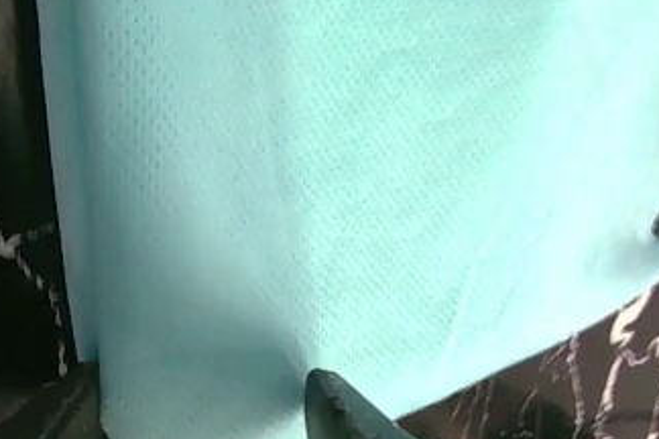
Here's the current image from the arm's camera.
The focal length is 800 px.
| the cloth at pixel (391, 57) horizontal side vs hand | right |
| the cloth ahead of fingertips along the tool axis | 5.9 centimeters |
